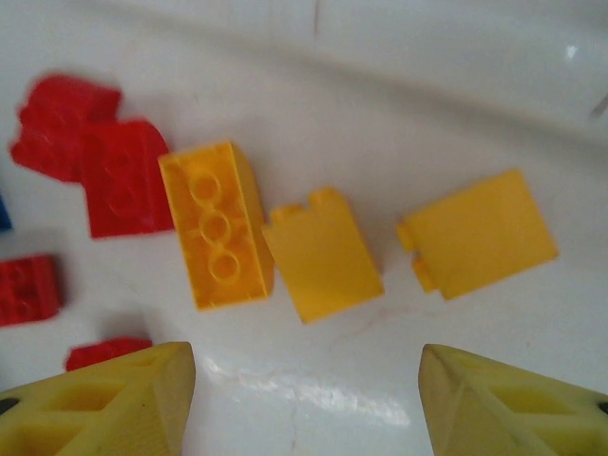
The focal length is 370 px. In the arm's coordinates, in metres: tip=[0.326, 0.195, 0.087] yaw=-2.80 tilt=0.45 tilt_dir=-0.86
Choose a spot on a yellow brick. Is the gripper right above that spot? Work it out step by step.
Yellow brick: at (326, 266)
Spot straight below the gripper: (326, 318)
Offset right in the picture ≈ 0.000 m
Offset up in the picture ≈ 0.018 m
Picture right, in the arm's axes = (cos(yaw), sin(yaw)) = (cos(-2.80), sin(-2.80)) = (-0.942, -0.335)
Picture up, in the arm's axes = (-sin(yaw), cos(yaw)) = (0.335, -0.942)
Move = offset right * picture right + offset up * picture up = 0.000 * (-0.942, -0.335) + 0.018 * (0.335, -0.942) = (0.006, -0.017) m
Goal = tip + move = (0.326, 0.195) + (0.006, -0.017) = (0.332, 0.178) m
Distance to move = sqrt(0.006^2 + (-0.017)^2) = 0.018 m
Lined up (within 0.02 m)? 0.018 < 0.02, so yes
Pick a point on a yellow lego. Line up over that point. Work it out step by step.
Yellow lego: at (482, 235)
Spot straight below the gripper: (326, 318)
Offset right in the picture ≈ 0.051 m
Offset up in the picture ≈ 0.030 m
Picture right, in the arm's axes = (cos(yaw), sin(yaw)) = (cos(-2.80), sin(-2.80)) = (-0.942, -0.335)
Picture up, in the arm's axes = (-sin(yaw), cos(yaw)) = (0.335, -0.942)
Move = offset right * picture right + offset up * picture up = 0.051 * (-0.942, -0.335) + 0.030 * (0.335, -0.942) = (-0.038, -0.045) m
Goal = tip + move = (0.326, 0.195) + (-0.038, -0.045) = (0.288, 0.150) m
Distance to move = sqrt((-0.038)^2 + (-0.045)^2) = 0.059 m
Lined up before the move (within 0.02 m)? 0.059 >= 0.02, so no
